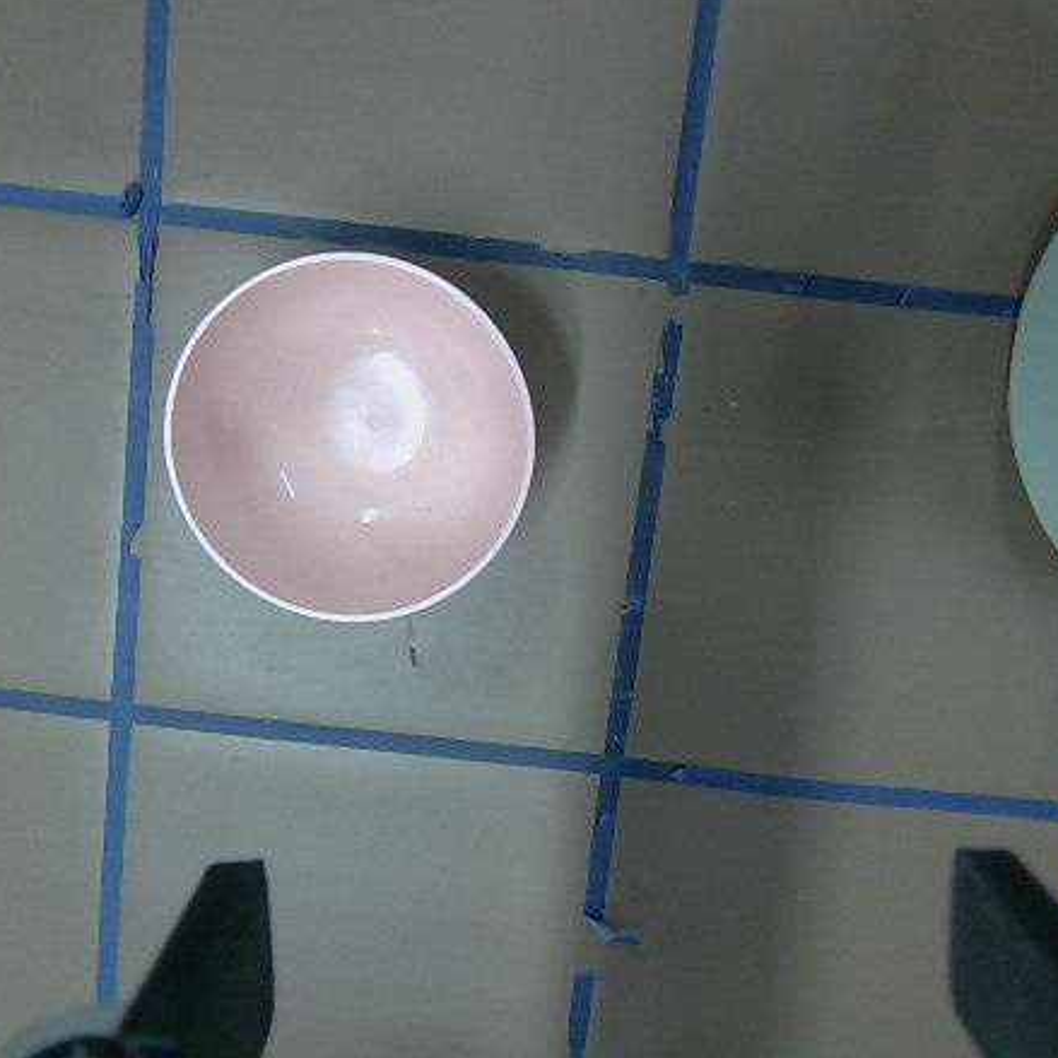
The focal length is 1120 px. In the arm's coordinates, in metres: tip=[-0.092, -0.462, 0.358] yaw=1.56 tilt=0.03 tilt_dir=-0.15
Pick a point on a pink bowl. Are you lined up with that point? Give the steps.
Pink bowl: pixel (350, 422)
Where the gripper would land: (550, 500)
Offset right in the picture ≈ -0.090 m
Offset up in the picture ≈ 0.038 m
Picture right, in the arm's axes = (cos(yaw), sin(yaw)) = (cos(1.56), sin(1.56)) = (0.011, 1.000)
Picture up, in the arm's axes = (-sin(yaw), cos(yaw)) = (-1.000, 0.011)
Move = offset right · picture right + offset up · picture up = -0.090 · (0.011, 1.000) + 0.038 · (-1.000, 0.011) = (-0.039, -0.090) m
Goal = tip + move = (-0.092, -0.462) + (-0.039, -0.090) = (-0.131, -0.552) m
Distance to move = √((-0.039)² + (-0.090)²) = 0.098 m
Lined up (within 0.02 m)? 0.098 ≥ 0.02, so no
